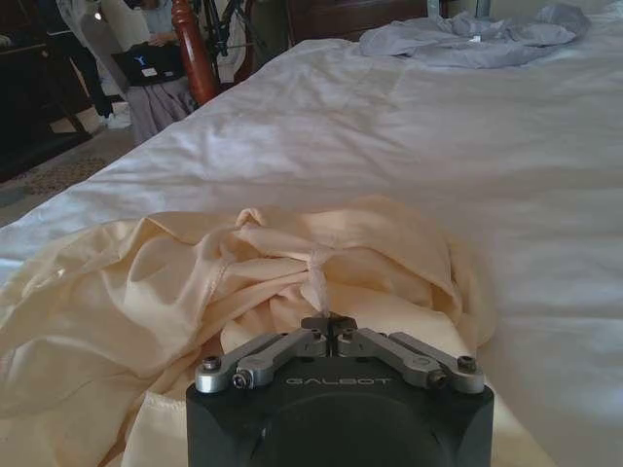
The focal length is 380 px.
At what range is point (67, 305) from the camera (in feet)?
0.939

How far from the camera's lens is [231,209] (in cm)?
49.1

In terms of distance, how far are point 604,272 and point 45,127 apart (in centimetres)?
413.8

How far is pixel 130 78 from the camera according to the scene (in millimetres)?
2630

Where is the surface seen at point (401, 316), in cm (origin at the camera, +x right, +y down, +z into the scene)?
(6.0, 5.1, 24.1)

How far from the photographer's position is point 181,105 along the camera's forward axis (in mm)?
2664

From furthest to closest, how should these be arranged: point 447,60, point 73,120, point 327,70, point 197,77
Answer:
1. point 73,120
2. point 197,77
3. point 327,70
4. point 447,60

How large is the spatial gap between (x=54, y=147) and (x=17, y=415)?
3.549 metres

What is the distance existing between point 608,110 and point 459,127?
0.198 m

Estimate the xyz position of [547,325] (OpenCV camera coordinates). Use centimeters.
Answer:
(17.3, 6.5, 27.3)

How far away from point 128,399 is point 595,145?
1.871ft

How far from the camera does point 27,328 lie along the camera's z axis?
264mm

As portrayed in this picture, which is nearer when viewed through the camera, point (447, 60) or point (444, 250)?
point (444, 250)

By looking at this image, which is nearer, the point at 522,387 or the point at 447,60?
the point at 522,387

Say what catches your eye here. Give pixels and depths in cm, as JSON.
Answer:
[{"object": "cream fabric", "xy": [291, 281], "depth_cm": 27.8}]

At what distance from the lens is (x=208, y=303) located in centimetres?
26.9

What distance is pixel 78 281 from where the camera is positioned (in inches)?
11.99

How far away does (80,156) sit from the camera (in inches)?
117.83
